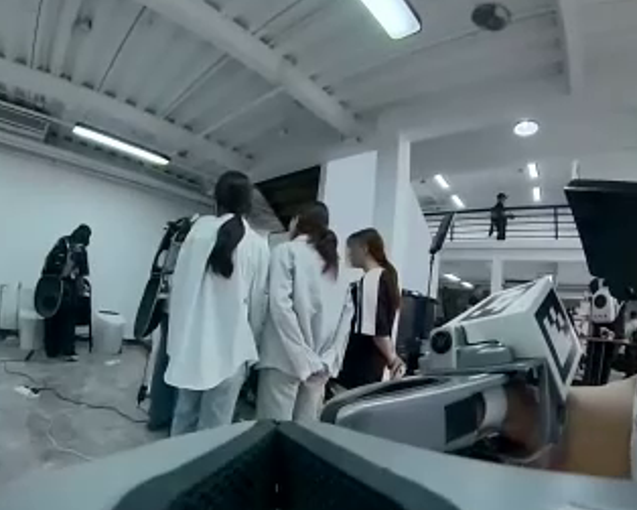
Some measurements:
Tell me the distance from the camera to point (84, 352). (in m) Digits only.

2.88

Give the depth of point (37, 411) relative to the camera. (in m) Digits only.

1.40

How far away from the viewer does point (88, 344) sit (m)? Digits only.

2.96

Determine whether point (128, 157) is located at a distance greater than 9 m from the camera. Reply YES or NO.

NO.

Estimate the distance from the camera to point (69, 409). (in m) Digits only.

1.59

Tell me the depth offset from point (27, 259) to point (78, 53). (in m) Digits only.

-0.92

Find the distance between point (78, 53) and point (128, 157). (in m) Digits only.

2.18

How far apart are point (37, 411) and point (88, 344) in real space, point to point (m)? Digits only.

1.80

